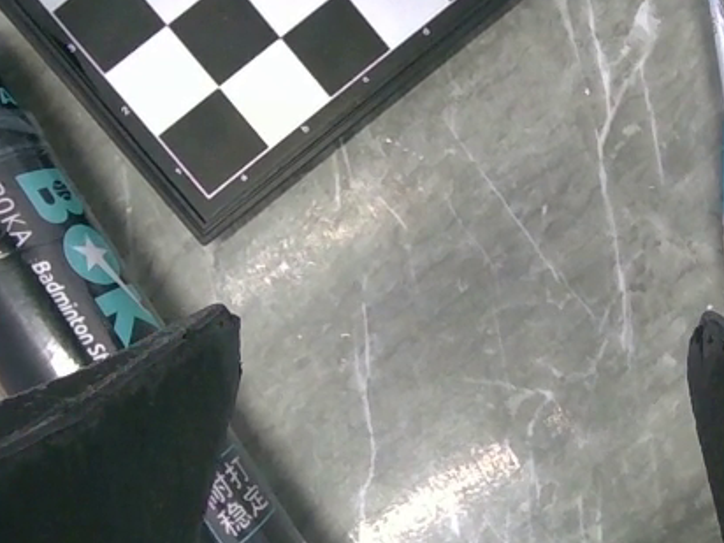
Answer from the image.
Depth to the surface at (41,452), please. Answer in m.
0.092 meters
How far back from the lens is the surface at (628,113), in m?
0.363 meters
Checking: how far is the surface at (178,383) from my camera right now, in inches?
5.0 inches
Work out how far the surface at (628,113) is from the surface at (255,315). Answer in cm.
20.9 centimeters
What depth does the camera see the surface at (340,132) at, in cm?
35.1 centimeters
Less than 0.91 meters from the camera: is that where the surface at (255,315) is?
Yep
